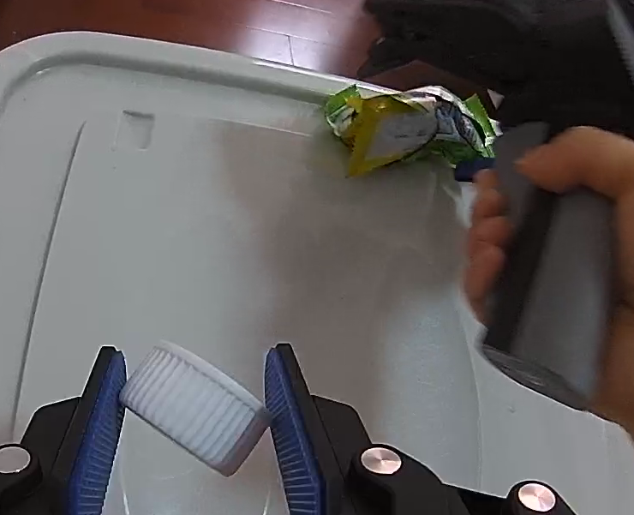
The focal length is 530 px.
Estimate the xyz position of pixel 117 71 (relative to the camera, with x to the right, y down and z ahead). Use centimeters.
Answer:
(-11.6, -11.3, 28.7)

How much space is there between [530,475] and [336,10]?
3.533 ft

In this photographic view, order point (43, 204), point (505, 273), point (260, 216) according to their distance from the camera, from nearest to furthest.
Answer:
point (505, 273) < point (43, 204) < point (260, 216)

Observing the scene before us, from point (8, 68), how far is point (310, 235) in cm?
19.9

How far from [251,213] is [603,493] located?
0.280 meters

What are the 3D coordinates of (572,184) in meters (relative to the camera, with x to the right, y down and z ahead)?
(0.079, -0.021, 0.147)

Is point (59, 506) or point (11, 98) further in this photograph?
point (11, 98)

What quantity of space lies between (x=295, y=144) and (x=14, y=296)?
181mm

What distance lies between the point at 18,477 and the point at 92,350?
149 mm

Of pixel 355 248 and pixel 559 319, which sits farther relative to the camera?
pixel 355 248

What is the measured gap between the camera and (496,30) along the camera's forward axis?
0.169 meters

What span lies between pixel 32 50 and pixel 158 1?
2.468 ft

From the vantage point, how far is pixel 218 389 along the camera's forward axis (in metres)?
0.102

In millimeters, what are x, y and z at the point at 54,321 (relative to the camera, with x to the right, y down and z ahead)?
(-111, 29, 205)

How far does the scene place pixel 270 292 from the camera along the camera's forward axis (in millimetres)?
254

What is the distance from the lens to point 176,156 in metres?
0.272

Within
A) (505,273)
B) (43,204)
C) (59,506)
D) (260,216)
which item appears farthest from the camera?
(260,216)

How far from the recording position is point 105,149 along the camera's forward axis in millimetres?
257

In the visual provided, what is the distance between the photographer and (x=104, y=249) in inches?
9.07

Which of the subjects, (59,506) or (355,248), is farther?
(355,248)

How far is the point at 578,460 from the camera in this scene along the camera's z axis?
280mm

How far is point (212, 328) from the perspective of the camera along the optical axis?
0.233 metres

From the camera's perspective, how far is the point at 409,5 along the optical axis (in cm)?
19.7
